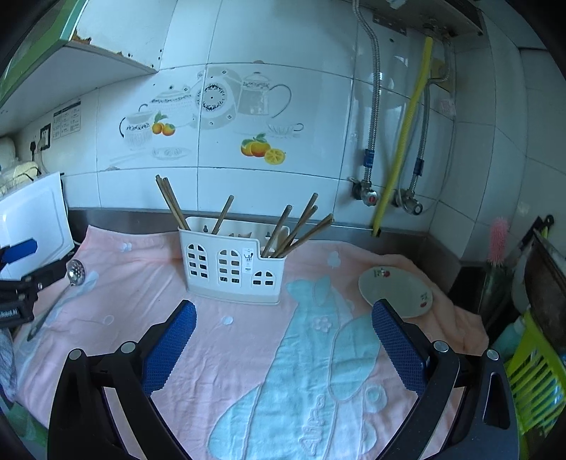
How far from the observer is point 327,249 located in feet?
1.719

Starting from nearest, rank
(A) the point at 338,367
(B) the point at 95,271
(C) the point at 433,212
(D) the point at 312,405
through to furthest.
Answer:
(D) the point at 312,405 < (A) the point at 338,367 < (B) the point at 95,271 < (C) the point at 433,212

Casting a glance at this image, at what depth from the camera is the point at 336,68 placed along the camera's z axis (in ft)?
1.179

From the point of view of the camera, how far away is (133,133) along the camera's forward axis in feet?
1.287

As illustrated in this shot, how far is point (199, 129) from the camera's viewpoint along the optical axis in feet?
1.351

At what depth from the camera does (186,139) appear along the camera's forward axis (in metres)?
0.418

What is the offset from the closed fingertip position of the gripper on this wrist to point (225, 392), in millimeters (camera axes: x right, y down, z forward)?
(-78, 170, 107)

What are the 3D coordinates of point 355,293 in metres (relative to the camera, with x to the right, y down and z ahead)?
(0.165, 0.118, 0.461)

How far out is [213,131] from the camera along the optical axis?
16.41 inches

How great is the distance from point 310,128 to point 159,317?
1.588 ft

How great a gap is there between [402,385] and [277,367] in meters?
0.204

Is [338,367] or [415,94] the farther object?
[415,94]

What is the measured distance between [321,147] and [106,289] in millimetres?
569

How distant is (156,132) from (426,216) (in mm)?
745

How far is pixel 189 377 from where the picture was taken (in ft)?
0.802

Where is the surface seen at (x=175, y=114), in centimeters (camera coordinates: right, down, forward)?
(-23.9, -28.4, 38.8)

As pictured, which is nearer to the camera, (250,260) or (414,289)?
(250,260)

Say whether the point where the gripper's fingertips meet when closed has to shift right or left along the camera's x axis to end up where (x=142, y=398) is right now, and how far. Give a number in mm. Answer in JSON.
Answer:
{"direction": "left", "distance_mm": 42}

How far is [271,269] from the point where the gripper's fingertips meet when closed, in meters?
0.248

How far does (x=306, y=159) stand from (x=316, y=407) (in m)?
0.466

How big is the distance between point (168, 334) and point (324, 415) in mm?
261

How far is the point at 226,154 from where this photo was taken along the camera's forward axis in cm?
44.4

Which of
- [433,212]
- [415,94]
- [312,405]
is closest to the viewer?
[312,405]

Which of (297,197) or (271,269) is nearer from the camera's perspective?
(271,269)

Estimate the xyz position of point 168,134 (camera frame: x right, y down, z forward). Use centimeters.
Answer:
(-26.2, -24.3, 40.8)

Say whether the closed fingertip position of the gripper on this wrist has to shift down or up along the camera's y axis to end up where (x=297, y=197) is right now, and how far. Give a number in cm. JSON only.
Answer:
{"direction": "up", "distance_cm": 13.6}

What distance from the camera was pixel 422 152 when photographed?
41.0 centimetres
